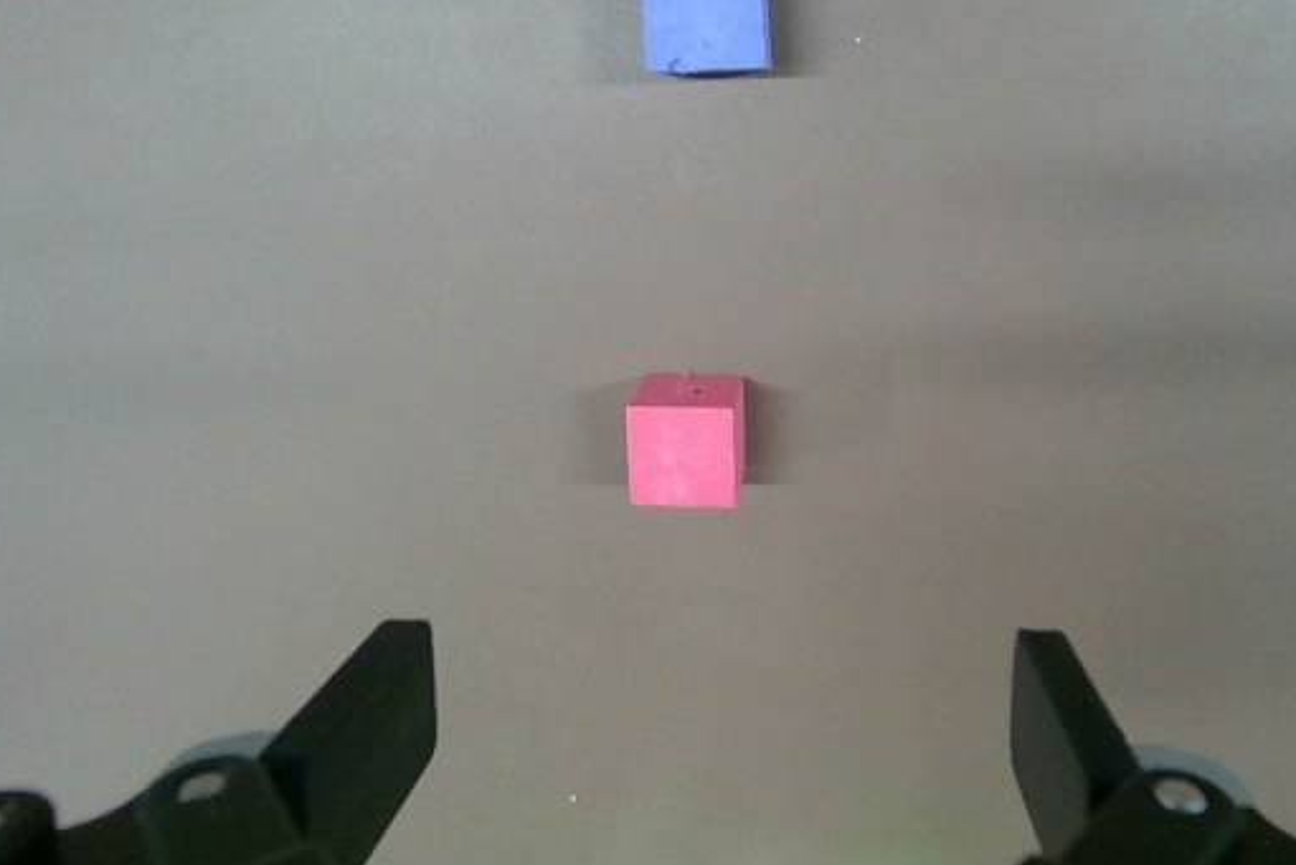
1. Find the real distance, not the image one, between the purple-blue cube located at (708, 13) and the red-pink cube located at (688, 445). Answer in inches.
9.0 in.
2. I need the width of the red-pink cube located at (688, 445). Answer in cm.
6.8 cm.
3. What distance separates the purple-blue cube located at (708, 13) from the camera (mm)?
488 mm.
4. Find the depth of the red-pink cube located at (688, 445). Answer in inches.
21.3 in.
